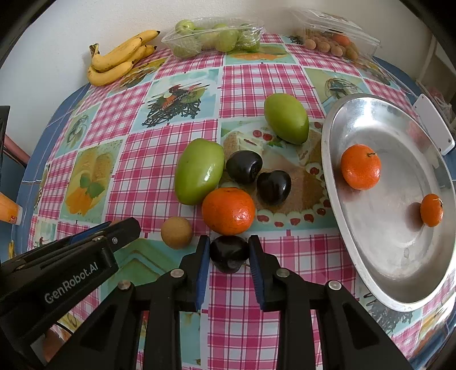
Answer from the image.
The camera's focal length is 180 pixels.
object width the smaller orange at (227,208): 3.7 cm
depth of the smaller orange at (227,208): 11.3 cm
